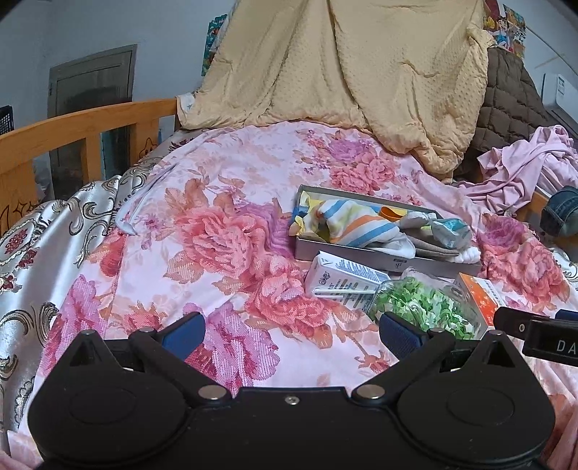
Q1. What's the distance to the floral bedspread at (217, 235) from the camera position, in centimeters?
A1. 36.3

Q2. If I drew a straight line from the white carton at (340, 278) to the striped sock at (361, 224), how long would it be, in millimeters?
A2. 105

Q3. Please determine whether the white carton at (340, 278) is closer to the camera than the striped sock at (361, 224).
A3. Yes.

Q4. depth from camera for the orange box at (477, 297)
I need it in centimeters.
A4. 33.3

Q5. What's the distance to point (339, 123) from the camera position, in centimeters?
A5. 87.3

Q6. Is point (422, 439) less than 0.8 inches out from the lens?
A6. No.

